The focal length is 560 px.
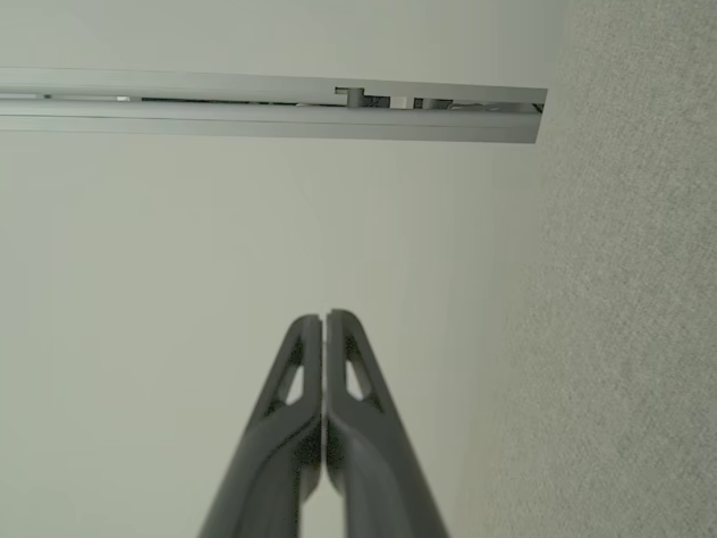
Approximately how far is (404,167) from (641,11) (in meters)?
0.459

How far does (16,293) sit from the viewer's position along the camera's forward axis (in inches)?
29.43

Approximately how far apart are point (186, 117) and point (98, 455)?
57.2cm

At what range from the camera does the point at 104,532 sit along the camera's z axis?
946mm

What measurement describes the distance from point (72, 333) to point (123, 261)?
14.5 centimetres

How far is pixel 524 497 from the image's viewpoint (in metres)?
0.347

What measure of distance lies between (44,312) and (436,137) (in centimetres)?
58.8

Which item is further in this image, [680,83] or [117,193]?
[117,193]

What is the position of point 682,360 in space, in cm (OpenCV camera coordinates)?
(11.9, 3.4, 21.3)

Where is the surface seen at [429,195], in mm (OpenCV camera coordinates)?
(89, -95, 730)

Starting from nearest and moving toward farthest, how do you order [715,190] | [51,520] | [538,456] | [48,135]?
[715,190] → [538,456] → [48,135] → [51,520]

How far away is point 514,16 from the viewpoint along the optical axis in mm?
639

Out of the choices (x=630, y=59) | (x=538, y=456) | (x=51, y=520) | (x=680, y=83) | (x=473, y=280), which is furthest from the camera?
(x=51, y=520)

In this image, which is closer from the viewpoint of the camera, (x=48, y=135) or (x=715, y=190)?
(x=715, y=190)

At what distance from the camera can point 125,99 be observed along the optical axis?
656 millimetres

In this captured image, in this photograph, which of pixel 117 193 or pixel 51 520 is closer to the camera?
pixel 117 193

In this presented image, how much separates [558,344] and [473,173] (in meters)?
0.436

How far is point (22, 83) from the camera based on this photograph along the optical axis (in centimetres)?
63.5

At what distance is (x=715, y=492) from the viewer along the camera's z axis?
0.191 m

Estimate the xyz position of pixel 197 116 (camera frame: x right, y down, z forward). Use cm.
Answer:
(-19.5, -18.4, 66.5)

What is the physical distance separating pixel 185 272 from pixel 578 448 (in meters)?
0.590

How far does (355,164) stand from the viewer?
0.709 meters

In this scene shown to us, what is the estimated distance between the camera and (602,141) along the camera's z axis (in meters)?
0.285
